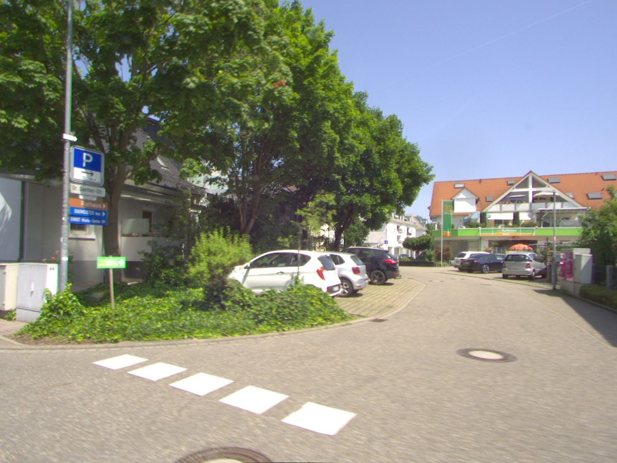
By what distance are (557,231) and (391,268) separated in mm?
30591

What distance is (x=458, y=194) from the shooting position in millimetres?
51623

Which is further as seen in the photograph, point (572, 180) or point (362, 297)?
point (572, 180)

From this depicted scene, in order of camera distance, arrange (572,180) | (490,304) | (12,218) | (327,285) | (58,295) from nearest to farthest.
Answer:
(58,295)
(327,285)
(490,304)
(12,218)
(572,180)

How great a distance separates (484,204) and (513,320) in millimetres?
47134

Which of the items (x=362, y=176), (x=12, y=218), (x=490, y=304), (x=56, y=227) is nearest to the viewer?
(x=490, y=304)

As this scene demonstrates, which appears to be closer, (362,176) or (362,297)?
(362,297)

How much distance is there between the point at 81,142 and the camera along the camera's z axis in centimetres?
771

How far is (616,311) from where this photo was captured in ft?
34.3

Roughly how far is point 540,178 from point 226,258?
50.9 meters

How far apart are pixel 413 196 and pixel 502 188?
3450 cm

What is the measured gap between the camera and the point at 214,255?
746 cm

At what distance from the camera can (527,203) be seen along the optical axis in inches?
1911

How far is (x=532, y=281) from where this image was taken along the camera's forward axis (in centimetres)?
2243

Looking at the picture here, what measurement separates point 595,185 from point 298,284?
181 feet

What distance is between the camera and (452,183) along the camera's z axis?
5867cm

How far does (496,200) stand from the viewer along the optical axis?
163ft

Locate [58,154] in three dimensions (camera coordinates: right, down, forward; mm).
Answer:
(-6160, -1836, 9044)

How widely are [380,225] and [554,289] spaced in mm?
8109

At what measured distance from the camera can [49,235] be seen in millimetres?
12992

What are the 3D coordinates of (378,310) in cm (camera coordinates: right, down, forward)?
(187, 204, 1027)

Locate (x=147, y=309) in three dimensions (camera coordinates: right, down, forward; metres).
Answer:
(-3.33, 1.55, 7.65)

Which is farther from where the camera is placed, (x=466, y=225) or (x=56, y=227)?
(x=466, y=225)
